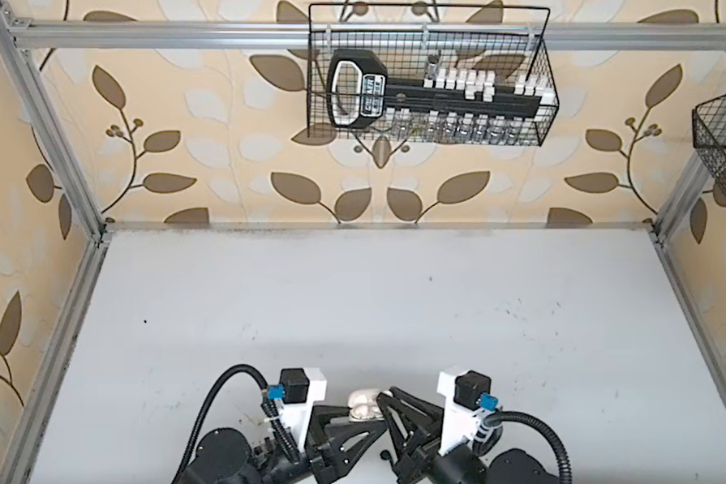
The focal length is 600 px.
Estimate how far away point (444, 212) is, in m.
1.23
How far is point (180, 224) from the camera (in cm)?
124.8
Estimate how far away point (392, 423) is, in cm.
69.7
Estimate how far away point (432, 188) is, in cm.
119.2
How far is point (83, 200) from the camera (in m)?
1.20
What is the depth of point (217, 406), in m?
0.74
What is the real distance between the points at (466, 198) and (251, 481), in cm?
77.9
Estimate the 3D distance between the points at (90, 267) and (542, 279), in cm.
90.7
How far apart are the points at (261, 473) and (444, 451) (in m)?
0.20
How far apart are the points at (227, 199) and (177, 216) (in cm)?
12.4
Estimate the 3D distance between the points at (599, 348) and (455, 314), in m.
0.25
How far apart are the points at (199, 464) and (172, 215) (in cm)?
76.0
